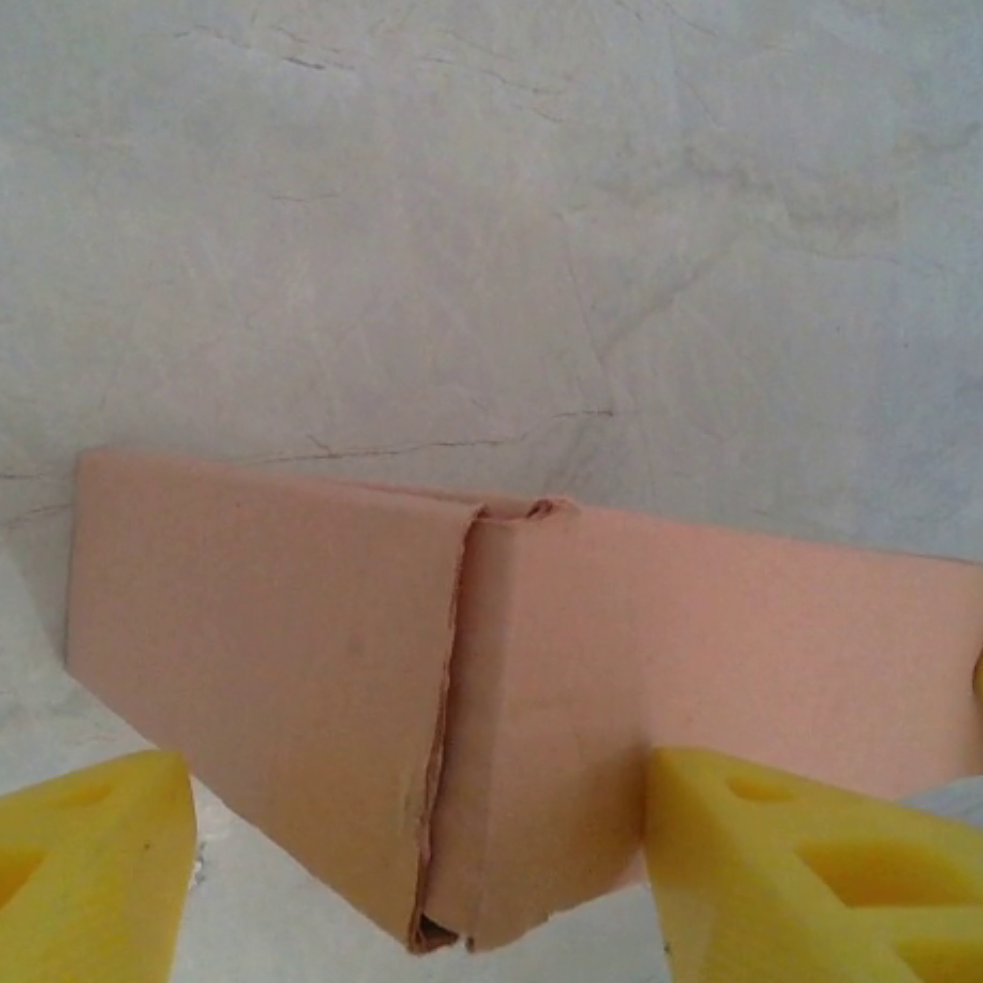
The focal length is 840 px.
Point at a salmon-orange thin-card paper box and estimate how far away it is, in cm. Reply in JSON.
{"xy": [427, 686], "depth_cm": 7.8}
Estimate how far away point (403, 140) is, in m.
0.186
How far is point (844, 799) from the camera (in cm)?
7.5
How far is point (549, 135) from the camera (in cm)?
21.5
